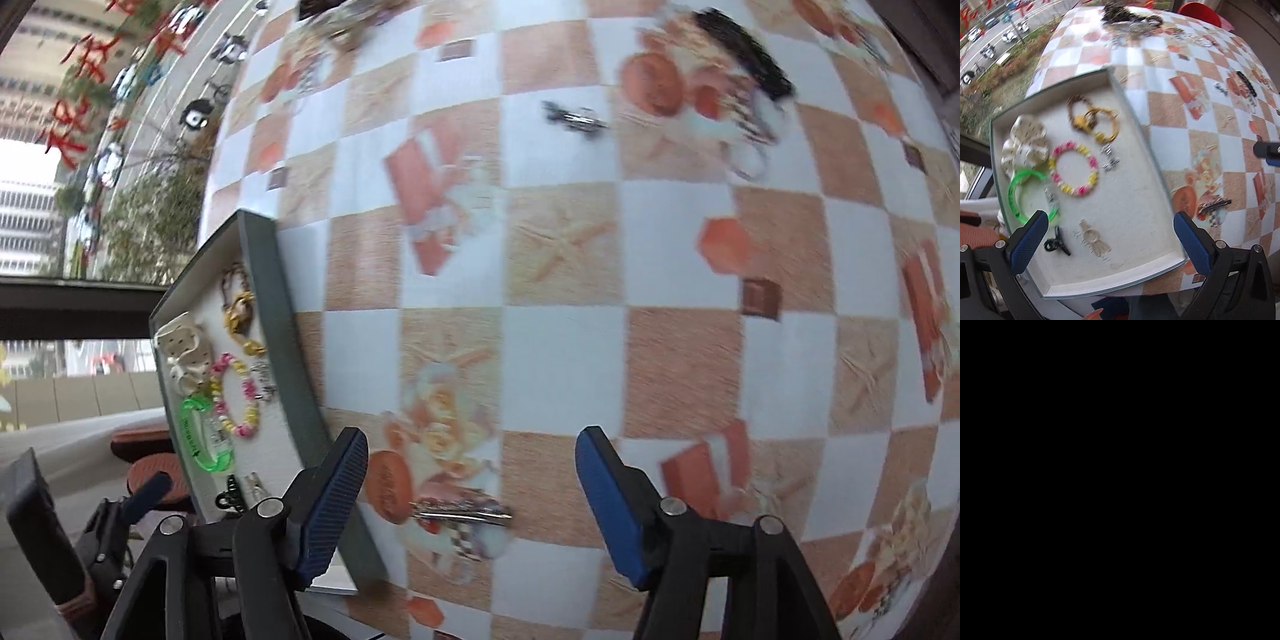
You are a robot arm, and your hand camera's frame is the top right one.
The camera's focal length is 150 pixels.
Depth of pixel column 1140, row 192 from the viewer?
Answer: Somewhere near 195 mm.
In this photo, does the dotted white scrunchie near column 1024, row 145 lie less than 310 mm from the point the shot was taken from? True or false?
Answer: True.
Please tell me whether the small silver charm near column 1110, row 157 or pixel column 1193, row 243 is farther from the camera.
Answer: My answer is the small silver charm near column 1110, row 157.
